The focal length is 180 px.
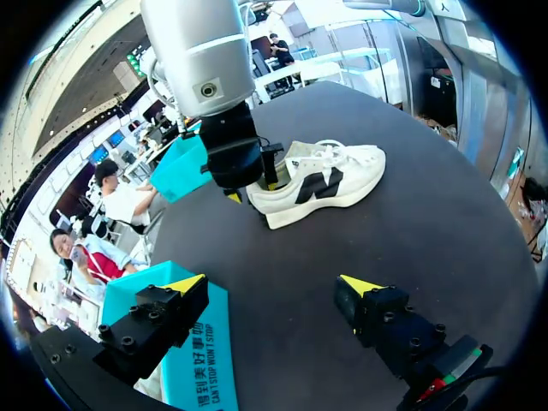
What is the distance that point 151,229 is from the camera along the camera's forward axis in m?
1.449

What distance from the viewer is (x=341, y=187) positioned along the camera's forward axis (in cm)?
30.2

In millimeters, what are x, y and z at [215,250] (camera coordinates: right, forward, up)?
(-132, 400, -94)

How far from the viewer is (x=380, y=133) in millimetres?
412

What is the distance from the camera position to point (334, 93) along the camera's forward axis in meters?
0.707

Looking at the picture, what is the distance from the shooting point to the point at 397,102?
1.473m

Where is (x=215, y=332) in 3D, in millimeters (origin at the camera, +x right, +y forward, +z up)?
(-91, 231, -196)

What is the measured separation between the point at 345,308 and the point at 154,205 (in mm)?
1679

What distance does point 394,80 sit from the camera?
4.154 ft

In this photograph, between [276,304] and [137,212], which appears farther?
[137,212]

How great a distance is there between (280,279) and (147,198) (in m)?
1.555

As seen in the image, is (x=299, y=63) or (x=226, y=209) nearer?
(x=226, y=209)

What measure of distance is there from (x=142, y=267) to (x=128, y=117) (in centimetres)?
675.4

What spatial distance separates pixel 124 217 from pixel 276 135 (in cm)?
144.8

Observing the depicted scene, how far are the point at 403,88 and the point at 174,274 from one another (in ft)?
7.863

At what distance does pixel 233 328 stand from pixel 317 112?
2.416ft

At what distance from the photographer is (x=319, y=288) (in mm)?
257

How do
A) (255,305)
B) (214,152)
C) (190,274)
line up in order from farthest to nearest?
(255,305) > (190,274) > (214,152)

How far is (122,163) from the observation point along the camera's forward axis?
3956 mm

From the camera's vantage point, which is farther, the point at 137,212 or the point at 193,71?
the point at 137,212

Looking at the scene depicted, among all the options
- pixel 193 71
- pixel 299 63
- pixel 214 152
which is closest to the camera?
pixel 193 71

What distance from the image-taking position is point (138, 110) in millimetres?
4482

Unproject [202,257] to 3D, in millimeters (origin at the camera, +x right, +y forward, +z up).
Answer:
(-168, 403, -114)
